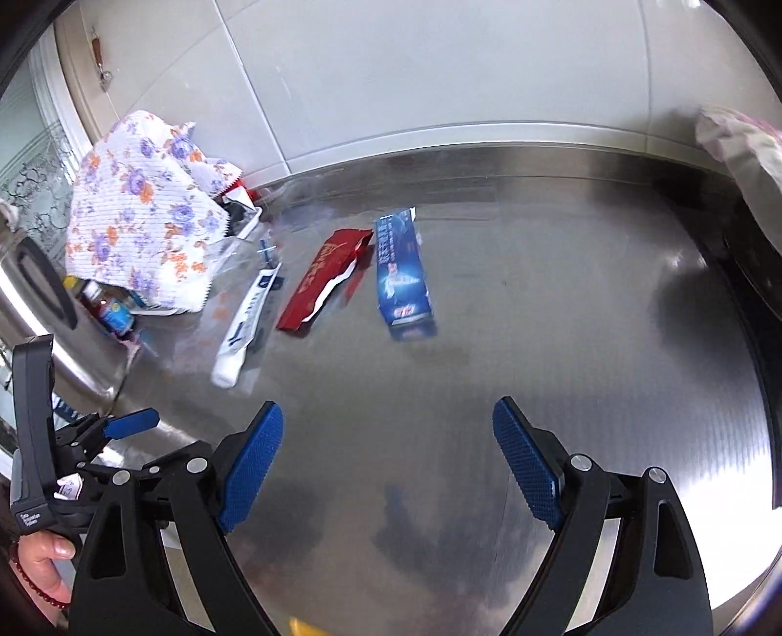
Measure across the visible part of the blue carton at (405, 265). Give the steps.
True size ≈ 3.8 cm
Edge pixels: (377, 271), (421, 263)
Apparent size = √((421 − 377)² + (271 − 263)²) = 45 px
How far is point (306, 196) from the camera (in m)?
0.476
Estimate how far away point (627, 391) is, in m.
0.155
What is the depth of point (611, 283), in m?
0.213
